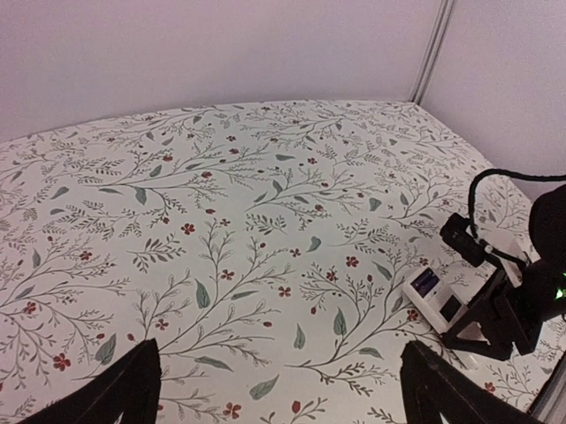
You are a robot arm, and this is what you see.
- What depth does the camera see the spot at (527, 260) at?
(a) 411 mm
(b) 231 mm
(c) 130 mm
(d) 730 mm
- (b)
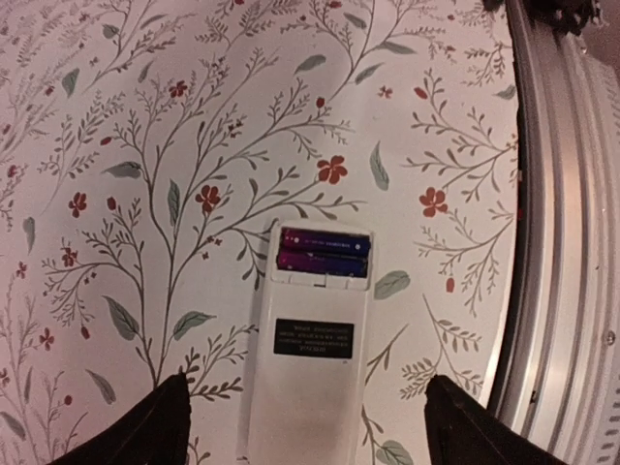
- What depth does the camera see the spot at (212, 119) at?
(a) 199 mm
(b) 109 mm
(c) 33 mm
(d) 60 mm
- (a)
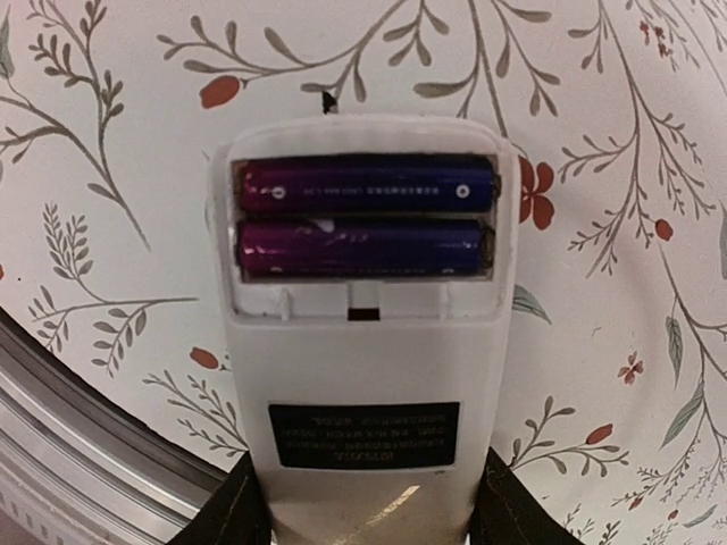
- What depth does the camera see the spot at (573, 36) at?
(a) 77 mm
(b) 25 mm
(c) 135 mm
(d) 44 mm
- (a)
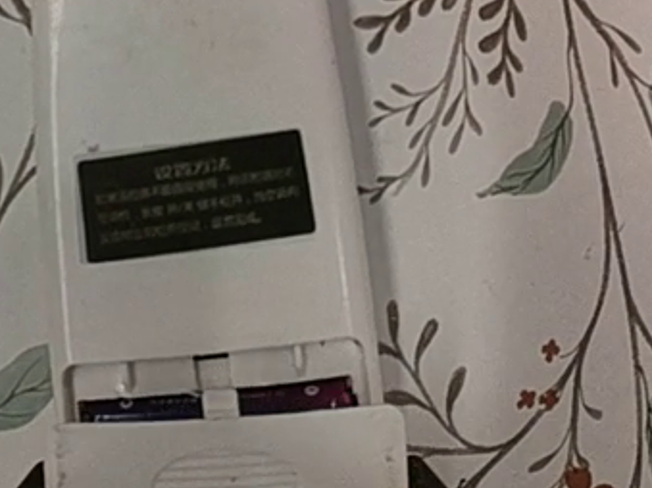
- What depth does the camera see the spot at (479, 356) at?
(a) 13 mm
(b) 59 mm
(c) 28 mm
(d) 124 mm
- (d)
